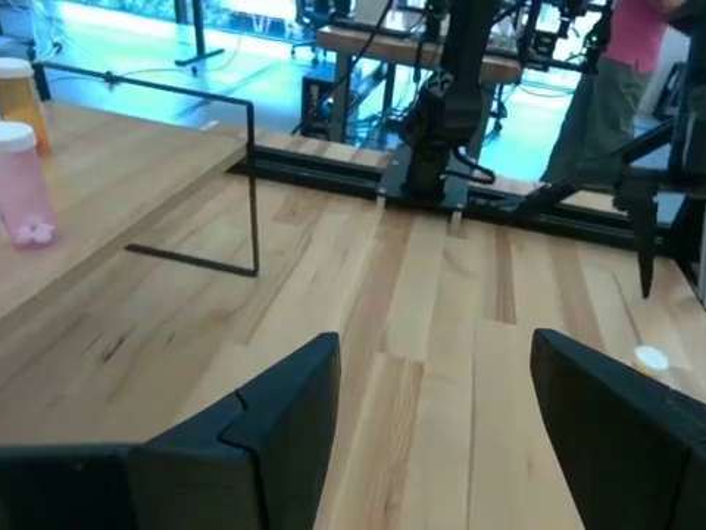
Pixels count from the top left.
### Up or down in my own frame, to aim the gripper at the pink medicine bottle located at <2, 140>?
up

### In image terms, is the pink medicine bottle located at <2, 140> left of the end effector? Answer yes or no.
yes

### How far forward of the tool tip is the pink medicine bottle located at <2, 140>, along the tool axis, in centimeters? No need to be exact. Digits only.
13

